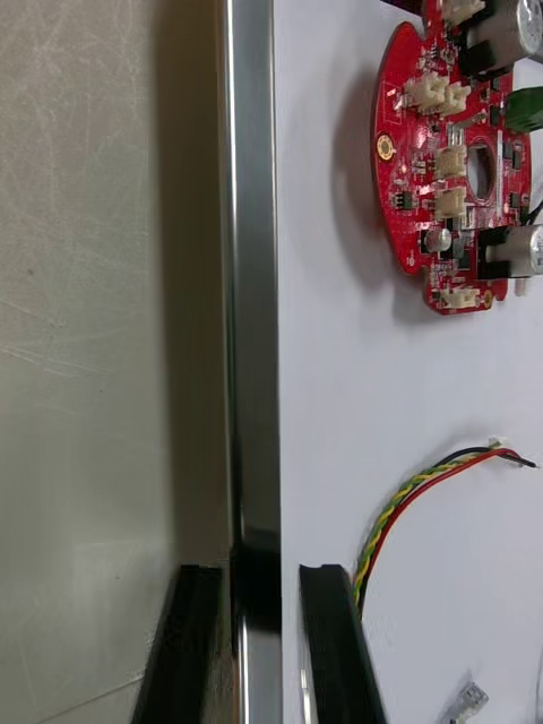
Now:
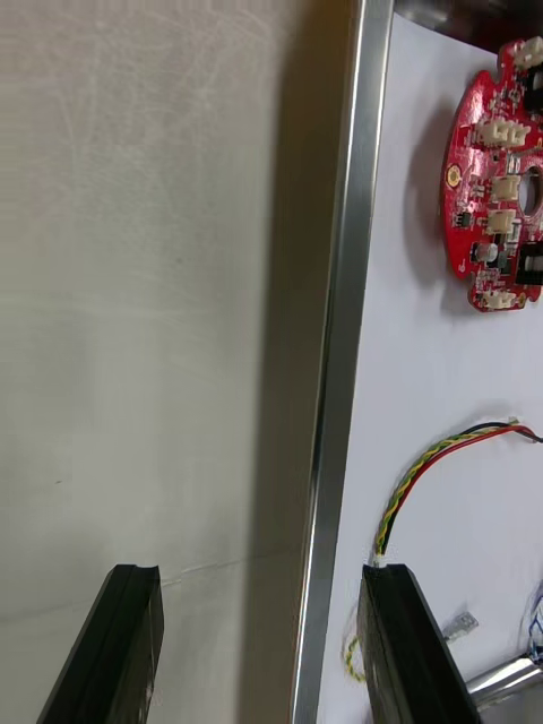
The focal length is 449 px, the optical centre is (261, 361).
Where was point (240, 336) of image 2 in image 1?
[130, 365]
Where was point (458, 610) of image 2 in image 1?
[462, 680]
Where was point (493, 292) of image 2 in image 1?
[453, 290]
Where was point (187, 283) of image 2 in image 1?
[44, 299]
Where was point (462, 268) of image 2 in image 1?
[411, 261]
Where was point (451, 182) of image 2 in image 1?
[384, 155]
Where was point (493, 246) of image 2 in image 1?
[445, 232]
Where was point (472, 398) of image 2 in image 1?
[445, 421]
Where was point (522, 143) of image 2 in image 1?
[462, 107]
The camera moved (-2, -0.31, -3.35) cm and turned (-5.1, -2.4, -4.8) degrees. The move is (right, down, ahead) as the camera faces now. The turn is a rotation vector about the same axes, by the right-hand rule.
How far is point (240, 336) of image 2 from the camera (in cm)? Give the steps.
Same point in image 1: (130, 365)
Lens distortion: small
Without the rotation = (130, 365) rotated by (5.1, 2.4, 4.8) degrees = (151, 315)
Parallax in x = 151 − 240 = -89 px
Pixels from centre = 151 − 261 = -110 px
Depth = (focal length × move right − pixels from centre × move ahead) ÷ parallax = (449 × (-2) − (-110) × (-3.35)) ÷ (-89) = (-898 − 368.5) ÷ (-89) = -1266.5 ÷ (-89) = 14.2 cm
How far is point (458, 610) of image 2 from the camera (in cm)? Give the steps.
Same point in image 1: (462, 680)
Lens distortion: small
Without the rotation = (462, 680) rotated by (5.1, 2.4, 4.8) degrees = (448, 644)
Parallax in y = 644 − 610 = 34 px
Pixels from centre = 644 − 361 = 283 px
Depth = (focal length × move down − pixels from centre × move ahead) ÷ parallax = (449 × (-0.31) − 283 × (-3.35)) ÷ 34 = (-139.19 − (-948.05)) ÷ 34 = 808.86 ÷ 34 = 23.8 cm
